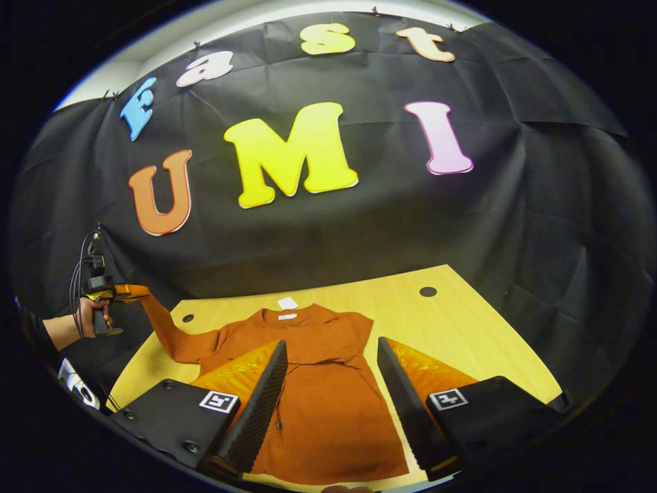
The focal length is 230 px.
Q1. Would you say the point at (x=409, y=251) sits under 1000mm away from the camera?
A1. yes

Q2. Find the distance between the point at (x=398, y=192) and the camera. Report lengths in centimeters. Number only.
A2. 62.4

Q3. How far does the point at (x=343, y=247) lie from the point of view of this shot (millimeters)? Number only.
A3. 693

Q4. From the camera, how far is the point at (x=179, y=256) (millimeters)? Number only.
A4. 689

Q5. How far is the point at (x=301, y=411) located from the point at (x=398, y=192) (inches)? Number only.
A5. 26.6

